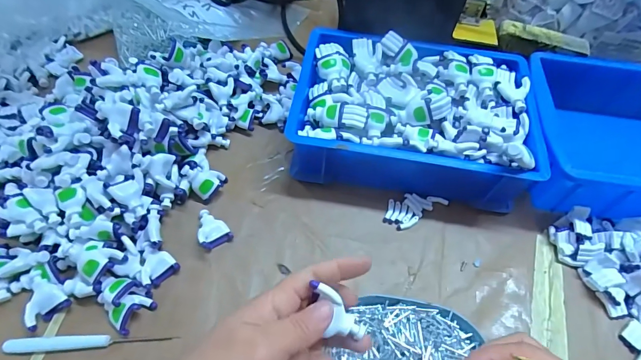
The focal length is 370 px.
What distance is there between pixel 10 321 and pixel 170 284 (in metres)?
0.138

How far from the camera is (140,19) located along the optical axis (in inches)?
19.44

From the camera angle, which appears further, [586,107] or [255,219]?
[586,107]

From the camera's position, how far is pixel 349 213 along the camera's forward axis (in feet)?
1.279

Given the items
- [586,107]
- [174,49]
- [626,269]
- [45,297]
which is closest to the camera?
[45,297]

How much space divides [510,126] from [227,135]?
0.307m

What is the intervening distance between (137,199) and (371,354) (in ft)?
0.834

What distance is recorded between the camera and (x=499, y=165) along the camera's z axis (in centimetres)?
34.7

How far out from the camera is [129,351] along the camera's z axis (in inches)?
12.41

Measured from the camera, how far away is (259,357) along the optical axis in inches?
7.68

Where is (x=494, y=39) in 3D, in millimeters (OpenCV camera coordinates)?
(212, -172, 454)

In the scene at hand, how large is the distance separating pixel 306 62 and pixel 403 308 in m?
0.271

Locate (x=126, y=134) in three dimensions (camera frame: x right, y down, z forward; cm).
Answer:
(-18.5, -4.3, 35.5)

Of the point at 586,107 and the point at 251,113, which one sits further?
the point at 586,107

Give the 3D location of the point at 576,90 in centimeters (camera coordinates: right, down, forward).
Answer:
(33.1, -11.6, 48.0)

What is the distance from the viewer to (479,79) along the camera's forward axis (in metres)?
0.410

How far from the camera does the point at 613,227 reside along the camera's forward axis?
15.07 inches

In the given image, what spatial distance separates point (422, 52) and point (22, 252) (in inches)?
18.15

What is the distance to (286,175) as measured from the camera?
1.359 feet

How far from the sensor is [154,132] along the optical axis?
1.211ft

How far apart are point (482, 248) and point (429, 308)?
104 millimetres

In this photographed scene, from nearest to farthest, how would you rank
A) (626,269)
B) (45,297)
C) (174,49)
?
(45,297) → (626,269) → (174,49)

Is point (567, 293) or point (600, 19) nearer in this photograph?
point (567, 293)
